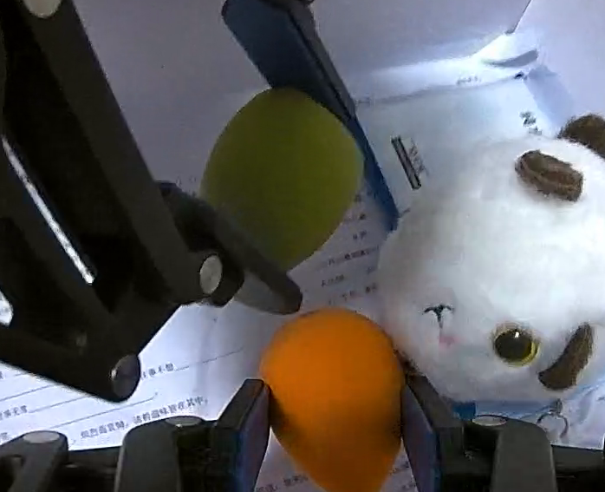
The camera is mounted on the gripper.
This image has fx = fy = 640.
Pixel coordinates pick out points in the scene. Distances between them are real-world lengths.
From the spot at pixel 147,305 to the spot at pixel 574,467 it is 7 centimeters.
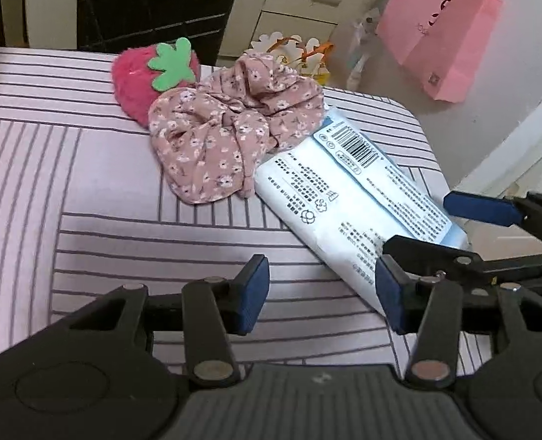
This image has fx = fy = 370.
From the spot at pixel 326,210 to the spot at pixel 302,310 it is 6 centimeters.
